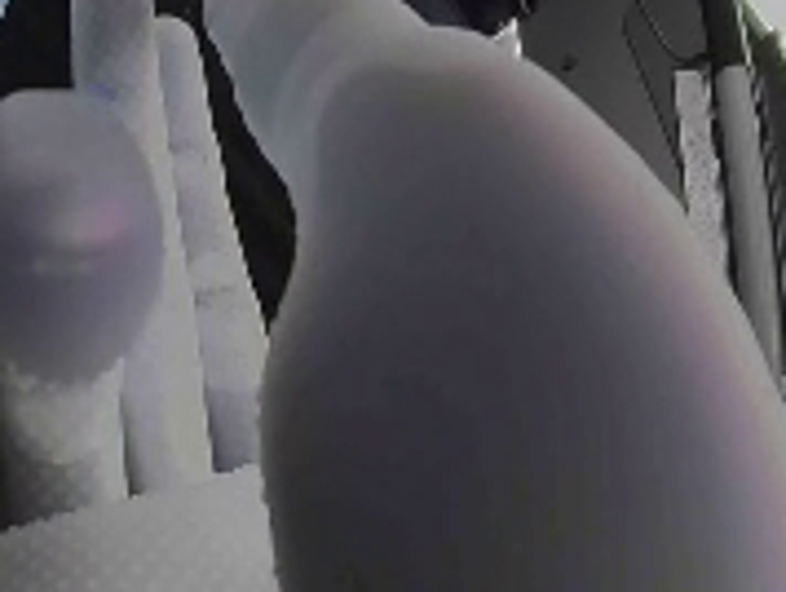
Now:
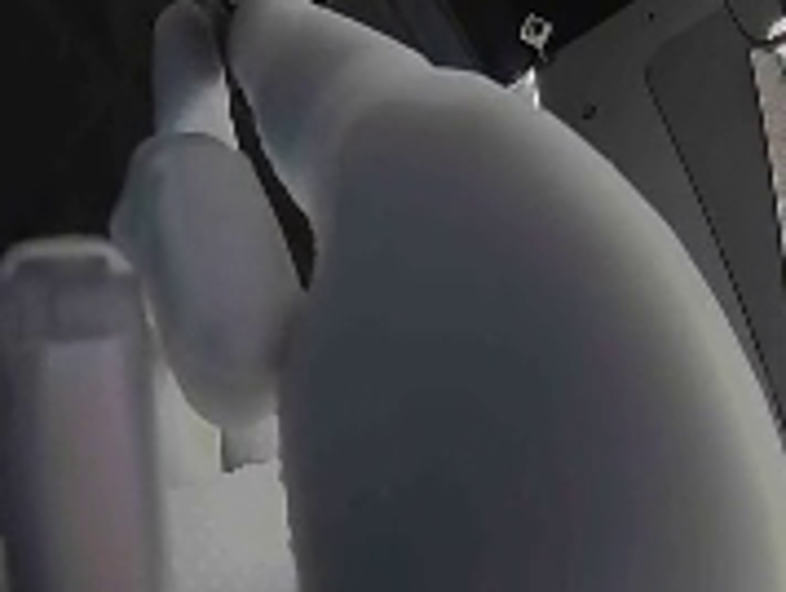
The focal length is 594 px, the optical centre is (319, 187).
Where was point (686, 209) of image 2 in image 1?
[659, 157]
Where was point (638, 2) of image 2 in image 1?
out of view
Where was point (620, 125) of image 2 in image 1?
[598, 75]
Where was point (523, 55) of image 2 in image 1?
[505, 6]
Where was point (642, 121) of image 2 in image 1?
[619, 70]
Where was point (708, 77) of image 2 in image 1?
[682, 26]
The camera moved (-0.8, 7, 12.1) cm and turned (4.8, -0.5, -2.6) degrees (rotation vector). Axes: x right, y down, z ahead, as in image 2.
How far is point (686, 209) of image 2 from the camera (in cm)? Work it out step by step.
Same point in image 1: (659, 157)
Lens distortion: too large to triangulate
Depth ≈ 175.9 cm
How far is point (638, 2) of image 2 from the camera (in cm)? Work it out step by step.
Same point in image 1: out of view, so can't triangulate
Depth ≈ 261.5 cm
